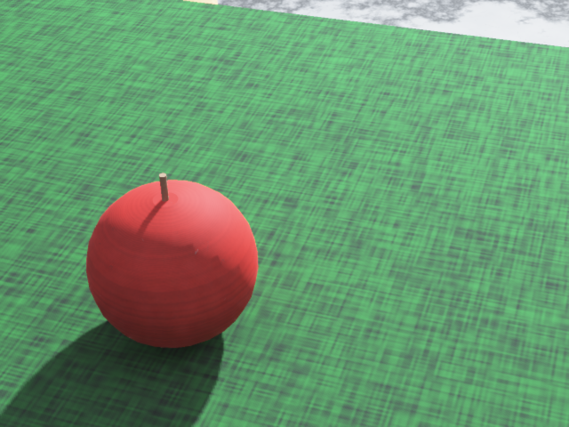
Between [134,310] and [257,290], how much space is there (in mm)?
68

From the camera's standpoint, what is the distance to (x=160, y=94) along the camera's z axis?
523 mm

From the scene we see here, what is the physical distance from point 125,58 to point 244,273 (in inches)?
9.69

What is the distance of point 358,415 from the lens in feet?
1.118

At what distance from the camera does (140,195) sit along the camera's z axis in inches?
13.87

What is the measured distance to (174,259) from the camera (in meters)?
0.334

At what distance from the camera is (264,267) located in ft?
1.333

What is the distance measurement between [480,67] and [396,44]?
0.051m

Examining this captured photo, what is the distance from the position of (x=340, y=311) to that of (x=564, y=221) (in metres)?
0.112

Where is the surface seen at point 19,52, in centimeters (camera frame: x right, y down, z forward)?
(-15.0, -9.1, 56.7)

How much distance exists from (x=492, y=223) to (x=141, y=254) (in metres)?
0.164

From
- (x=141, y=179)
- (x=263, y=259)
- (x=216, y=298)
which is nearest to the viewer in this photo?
(x=216, y=298)

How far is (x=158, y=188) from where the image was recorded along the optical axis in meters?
0.355

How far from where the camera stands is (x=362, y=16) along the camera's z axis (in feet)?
6.764

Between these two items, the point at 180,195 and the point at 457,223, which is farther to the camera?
the point at 457,223

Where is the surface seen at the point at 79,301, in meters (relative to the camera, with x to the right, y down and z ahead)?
(-0.080, 0.034, 0.392)

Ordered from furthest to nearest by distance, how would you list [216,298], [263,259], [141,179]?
[141,179]
[263,259]
[216,298]

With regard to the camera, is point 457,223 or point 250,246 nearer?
point 250,246

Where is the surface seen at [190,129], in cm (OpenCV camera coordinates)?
(-4.6, -4.1, 49.5)

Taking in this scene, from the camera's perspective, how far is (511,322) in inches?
14.82

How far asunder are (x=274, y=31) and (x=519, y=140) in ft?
0.559

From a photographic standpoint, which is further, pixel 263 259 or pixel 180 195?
pixel 263 259

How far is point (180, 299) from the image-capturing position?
336mm
